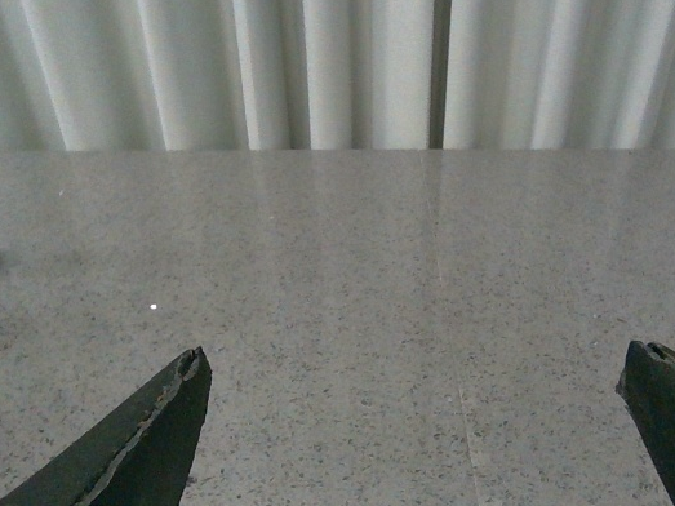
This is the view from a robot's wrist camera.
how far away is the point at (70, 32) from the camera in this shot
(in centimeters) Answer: 64.5 cm
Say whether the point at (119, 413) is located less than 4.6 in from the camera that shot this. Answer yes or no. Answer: yes
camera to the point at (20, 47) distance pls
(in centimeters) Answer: 67.5 cm
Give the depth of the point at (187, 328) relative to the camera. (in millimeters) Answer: 372 mm
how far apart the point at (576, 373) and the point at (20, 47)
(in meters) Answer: 0.749 m
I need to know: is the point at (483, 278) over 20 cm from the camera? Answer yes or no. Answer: yes
